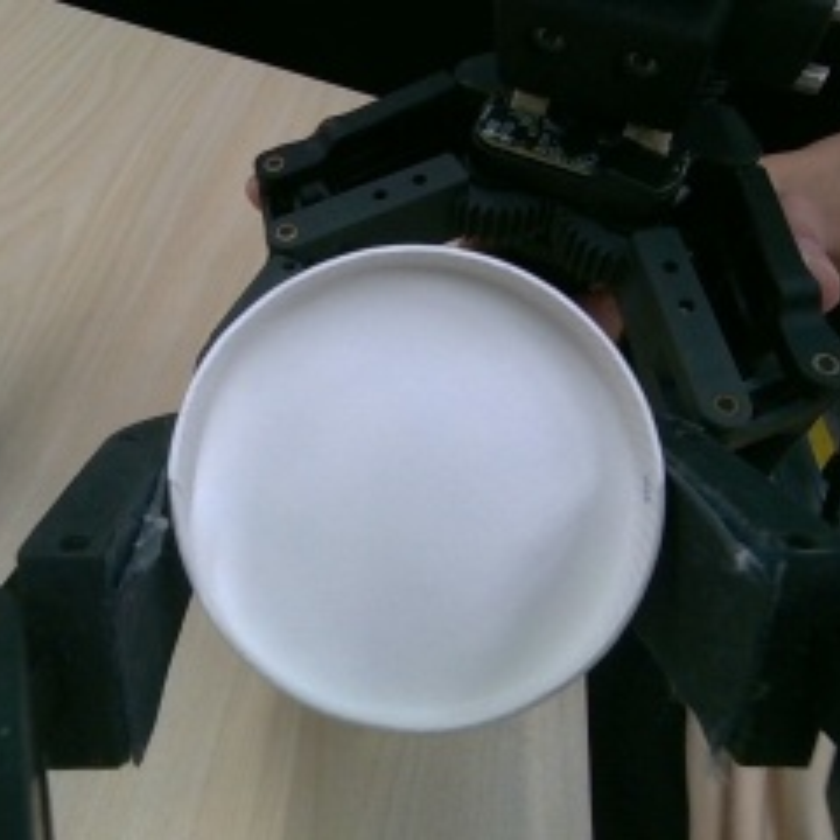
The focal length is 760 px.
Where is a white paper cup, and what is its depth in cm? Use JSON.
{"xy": [418, 463], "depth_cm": 8.2}
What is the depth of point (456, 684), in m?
0.079
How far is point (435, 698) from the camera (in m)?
0.079
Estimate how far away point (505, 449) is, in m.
0.081
